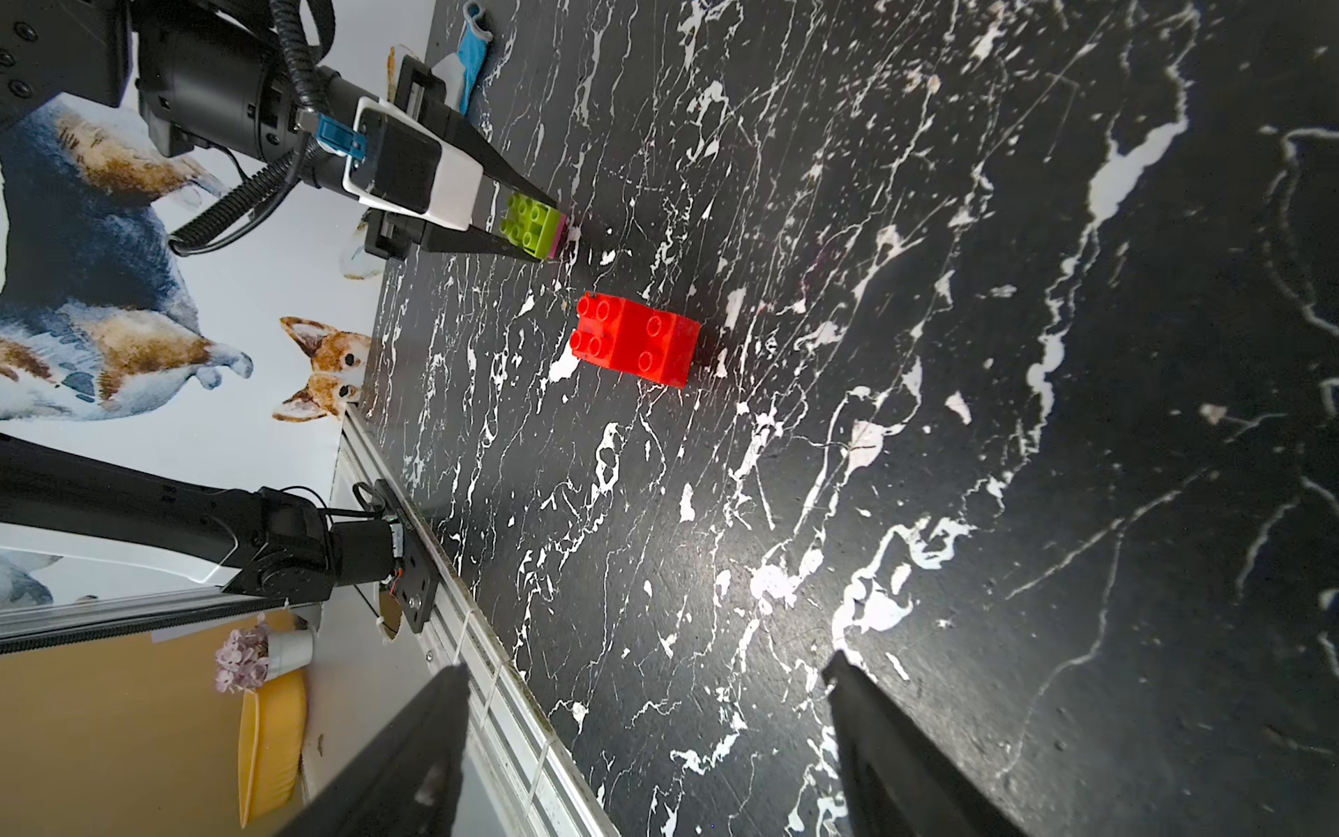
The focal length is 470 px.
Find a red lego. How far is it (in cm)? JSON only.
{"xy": [630, 338], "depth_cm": 22.4}
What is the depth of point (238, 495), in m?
0.41
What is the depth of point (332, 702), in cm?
66.8
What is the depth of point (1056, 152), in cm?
15.9
